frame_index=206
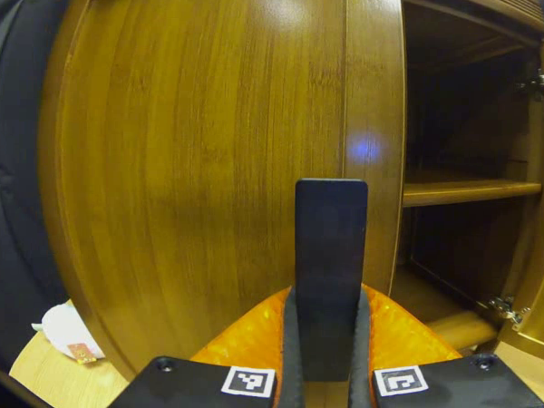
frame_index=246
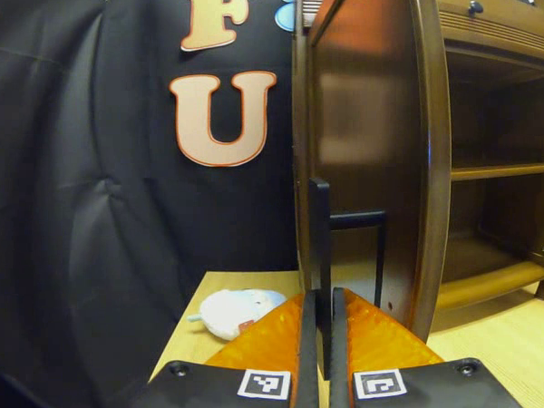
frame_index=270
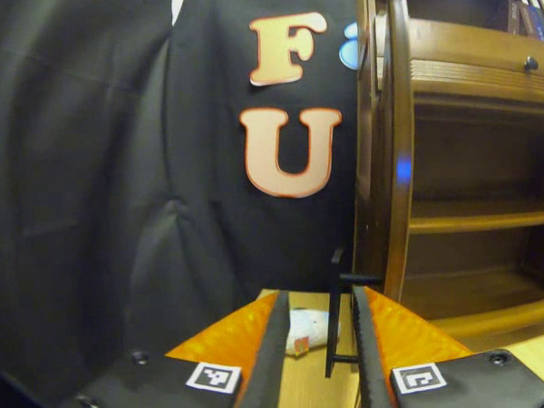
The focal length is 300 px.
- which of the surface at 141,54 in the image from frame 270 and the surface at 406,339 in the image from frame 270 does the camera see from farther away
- The surface at 141,54 in the image from frame 270
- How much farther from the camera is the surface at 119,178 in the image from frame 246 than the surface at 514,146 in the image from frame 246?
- 33.1 cm
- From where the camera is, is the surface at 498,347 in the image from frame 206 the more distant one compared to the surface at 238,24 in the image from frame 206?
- Yes
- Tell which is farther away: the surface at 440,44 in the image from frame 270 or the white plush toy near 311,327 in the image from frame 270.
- The white plush toy near 311,327 in the image from frame 270
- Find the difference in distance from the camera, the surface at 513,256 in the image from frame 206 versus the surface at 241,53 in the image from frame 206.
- 13.2 cm
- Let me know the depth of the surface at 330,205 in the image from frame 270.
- 96.2 cm
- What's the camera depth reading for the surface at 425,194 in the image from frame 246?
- 11.2 cm
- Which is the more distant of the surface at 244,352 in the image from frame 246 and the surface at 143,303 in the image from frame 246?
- The surface at 143,303 in the image from frame 246
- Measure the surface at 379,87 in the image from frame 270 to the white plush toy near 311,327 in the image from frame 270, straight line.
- 58.0 cm
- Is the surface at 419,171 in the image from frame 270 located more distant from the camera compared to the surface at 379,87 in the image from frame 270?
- Yes
